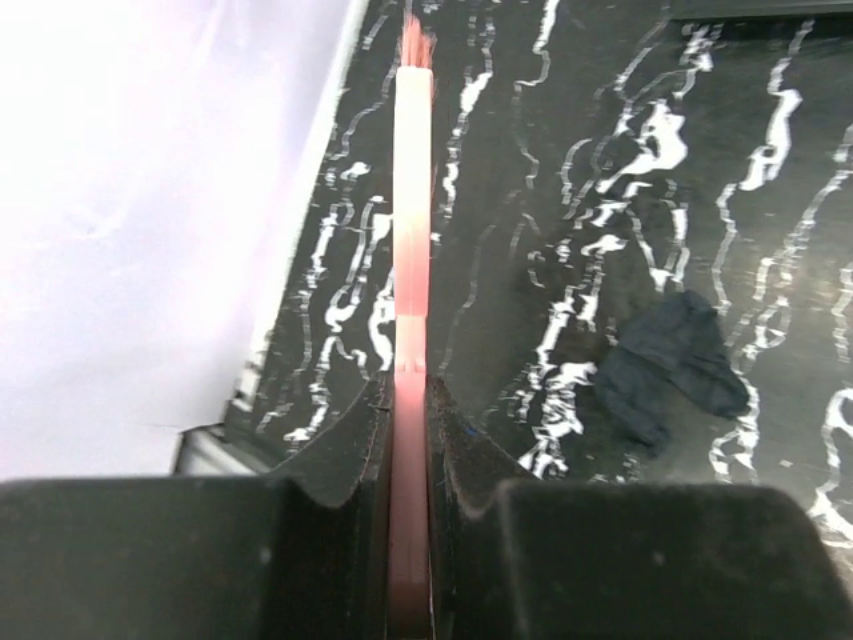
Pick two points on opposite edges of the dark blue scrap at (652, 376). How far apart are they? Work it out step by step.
Physical span: about 7.1 cm
Edges: (599, 398), (725, 346)
Apparent span = sqrt((725 - 599)^2 + (398 - 346)^2) = 136 px
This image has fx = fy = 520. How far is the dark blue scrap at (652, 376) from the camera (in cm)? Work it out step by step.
Depth = focal length * physical span / apparent span = 520 * 7.1 / 136 = 27.1 cm
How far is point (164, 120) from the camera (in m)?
0.351
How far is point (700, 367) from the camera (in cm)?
27.9
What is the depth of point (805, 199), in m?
0.260
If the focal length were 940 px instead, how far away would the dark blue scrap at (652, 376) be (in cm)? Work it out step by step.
Depth = focal length * physical span / apparent span = 940 * 7.1 / 136 = 49.1 cm
